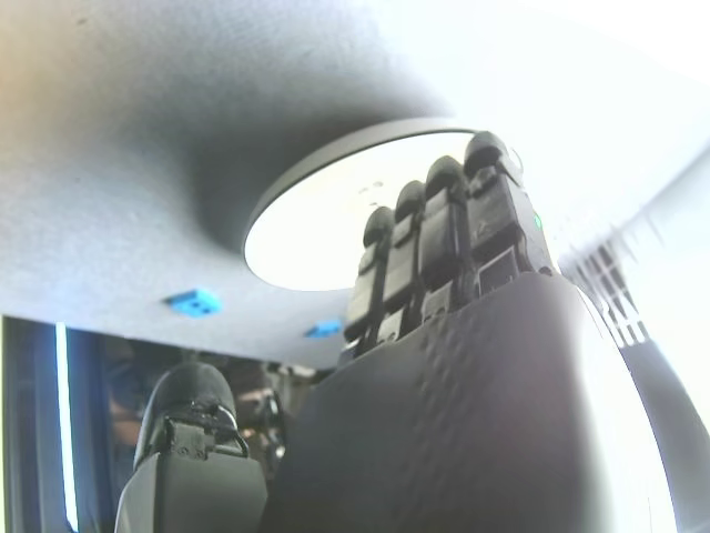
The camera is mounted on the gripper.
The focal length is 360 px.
What depth would a depth sensor at the camera report for pixel 214,190 in m? Leave out the unit.
0.198
For pixel 59,348 and pixel 41,277, whose distance to the camera is larger?
pixel 59,348
which one closer to camera, pixel 64,180 or pixel 245,337?
pixel 64,180
If you stretched a string from pixel 590,182 straight to pixel 245,337, how long would it be in m? Leave out the unit.
0.429
Is pixel 636,240 or is pixel 590,182 the farther one from the camera?
pixel 636,240
Work out how far pixel 59,348 is from pixel 41,277. I need it in m. Leave out the unit.
0.361
